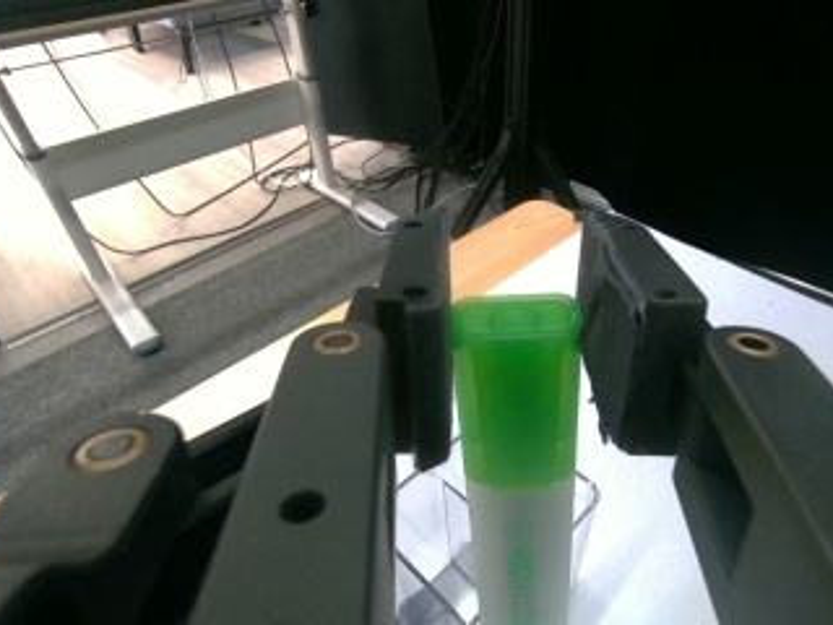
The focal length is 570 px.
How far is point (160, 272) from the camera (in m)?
1.58
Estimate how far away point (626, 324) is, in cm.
8.7
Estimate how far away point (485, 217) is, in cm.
170.1
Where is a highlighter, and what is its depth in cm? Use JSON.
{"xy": [516, 430], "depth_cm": 10.9}
